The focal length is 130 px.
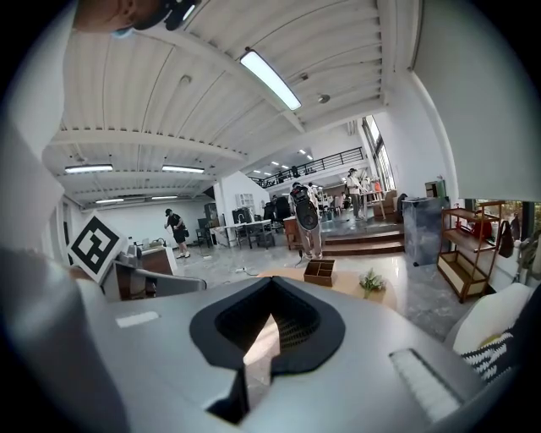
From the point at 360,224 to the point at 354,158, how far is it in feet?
10.788

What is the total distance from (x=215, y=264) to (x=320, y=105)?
416.3cm

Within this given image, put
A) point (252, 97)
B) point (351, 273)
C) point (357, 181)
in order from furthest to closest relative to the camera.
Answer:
point (357, 181) > point (252, 97) > point (351, 273)

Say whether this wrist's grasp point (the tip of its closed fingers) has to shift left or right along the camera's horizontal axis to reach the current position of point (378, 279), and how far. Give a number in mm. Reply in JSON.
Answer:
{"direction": "right", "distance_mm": 572}

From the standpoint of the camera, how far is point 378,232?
203.9 cm

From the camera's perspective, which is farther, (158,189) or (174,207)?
(174,207)

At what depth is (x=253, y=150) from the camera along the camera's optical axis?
140.14 inches

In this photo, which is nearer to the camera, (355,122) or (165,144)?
(165,144)

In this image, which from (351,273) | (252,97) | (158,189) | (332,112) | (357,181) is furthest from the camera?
(158,189)

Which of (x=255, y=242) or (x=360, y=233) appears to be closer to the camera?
(x=360, y=233)

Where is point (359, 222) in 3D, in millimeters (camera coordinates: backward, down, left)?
(-2892, 232, -2213)

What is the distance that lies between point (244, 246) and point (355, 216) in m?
3.614

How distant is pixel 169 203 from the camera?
4510 mm

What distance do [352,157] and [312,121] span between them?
123.29 inches

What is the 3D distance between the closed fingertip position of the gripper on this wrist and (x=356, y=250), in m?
2.335

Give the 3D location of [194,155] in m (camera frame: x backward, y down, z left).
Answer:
(-2.857, -1.533, 2.044)

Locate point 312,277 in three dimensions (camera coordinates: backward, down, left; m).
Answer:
(-0.760, 0.417, -0.256)

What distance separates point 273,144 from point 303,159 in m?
2.470

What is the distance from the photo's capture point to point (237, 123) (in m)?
2.204

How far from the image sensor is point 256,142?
10.292 feet

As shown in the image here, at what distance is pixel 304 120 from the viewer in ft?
8.085

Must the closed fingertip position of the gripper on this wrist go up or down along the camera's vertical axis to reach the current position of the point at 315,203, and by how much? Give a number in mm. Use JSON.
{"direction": "up", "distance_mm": 214}

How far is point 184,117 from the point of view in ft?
5.232

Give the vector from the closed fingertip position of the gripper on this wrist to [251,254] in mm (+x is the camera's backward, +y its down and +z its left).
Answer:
(-3083, 993, 551)

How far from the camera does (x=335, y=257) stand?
6.659 ft

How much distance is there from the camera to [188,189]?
15.940 ft

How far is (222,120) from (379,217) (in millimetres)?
4270
